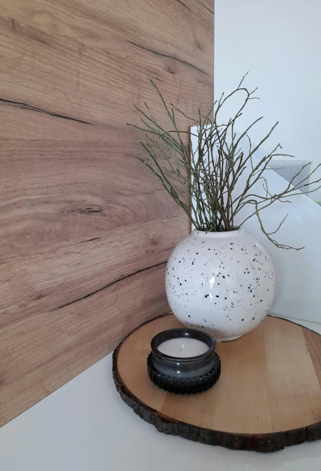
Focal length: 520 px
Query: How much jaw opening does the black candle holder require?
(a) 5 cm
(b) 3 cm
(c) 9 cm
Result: c
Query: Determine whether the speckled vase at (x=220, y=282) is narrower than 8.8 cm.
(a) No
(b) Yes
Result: a
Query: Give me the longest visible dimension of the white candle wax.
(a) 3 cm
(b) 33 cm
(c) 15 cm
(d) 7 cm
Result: d
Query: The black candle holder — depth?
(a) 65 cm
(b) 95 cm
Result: a
